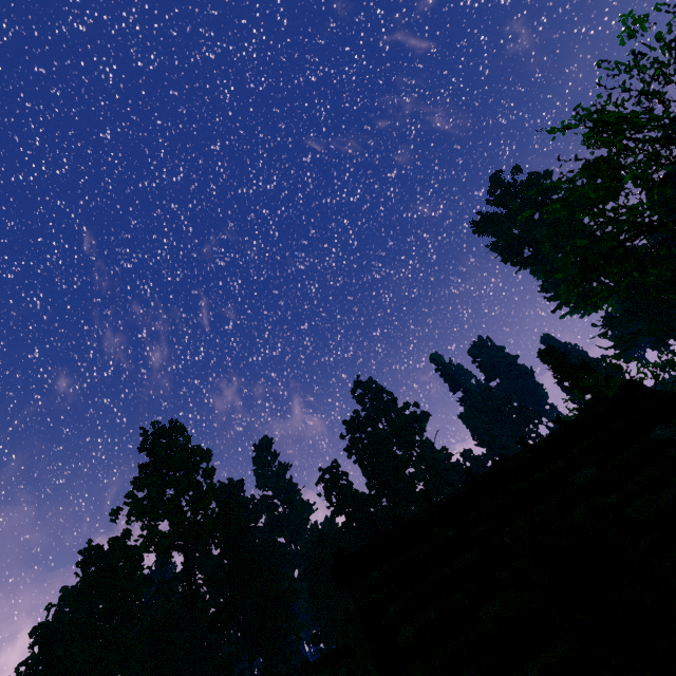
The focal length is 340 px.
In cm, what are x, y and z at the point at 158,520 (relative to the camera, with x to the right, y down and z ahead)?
(-3115, 3170, 5881)

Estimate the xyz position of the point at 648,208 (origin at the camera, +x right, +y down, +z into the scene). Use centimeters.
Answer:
(995, -415, 1085)

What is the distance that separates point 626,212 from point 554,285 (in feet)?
243

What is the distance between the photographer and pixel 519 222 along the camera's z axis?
76.7m

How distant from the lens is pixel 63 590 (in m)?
62.6

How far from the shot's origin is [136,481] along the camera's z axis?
5850cm

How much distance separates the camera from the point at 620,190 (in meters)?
15.1

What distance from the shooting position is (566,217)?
6175 centimetres

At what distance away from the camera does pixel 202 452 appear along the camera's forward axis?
62.2 metres

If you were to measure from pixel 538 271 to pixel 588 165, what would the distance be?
239 feet

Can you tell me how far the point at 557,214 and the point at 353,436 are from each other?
62023mm

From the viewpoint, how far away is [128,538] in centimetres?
5669

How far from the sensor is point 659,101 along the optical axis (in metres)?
10.9

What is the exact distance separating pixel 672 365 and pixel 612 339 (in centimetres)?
5458

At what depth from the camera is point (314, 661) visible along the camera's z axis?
73.9 feet

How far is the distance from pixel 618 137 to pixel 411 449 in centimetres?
7575

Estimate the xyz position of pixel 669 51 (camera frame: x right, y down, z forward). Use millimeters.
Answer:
(10187, -8822, 10398)
